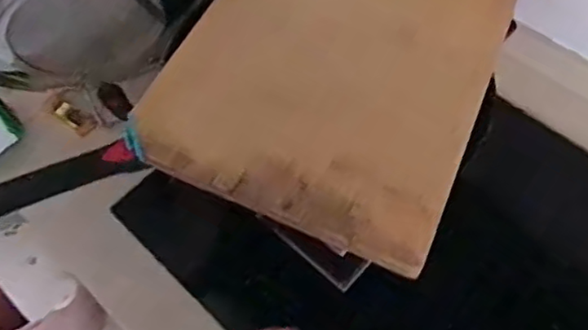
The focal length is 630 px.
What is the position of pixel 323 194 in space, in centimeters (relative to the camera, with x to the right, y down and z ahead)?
(2.6, 2.4, 55.6)

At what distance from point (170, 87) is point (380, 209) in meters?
0.230

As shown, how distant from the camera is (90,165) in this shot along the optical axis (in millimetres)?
584

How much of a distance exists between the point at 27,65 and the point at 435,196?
0.521 meters

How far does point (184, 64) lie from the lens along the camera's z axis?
61.8 centimetres

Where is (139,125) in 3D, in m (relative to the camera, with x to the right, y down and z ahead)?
(-0.145, -0.039, 0.595)

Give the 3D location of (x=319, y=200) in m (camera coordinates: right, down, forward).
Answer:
(0.022, 0.029, 0.554)

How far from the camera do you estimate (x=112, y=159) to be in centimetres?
59.4

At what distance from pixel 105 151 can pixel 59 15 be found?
21.2 centimetres

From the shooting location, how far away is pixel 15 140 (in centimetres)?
80.9

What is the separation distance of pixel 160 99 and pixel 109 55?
0.710 feet

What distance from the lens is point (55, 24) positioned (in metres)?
0.718

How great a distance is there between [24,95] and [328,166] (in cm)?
46.6

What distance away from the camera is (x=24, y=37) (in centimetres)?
73.2

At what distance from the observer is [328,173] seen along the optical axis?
0.565 meters

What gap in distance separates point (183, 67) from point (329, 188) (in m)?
0.191

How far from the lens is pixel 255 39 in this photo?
0.642m

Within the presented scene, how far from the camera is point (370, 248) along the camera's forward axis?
1.763ft
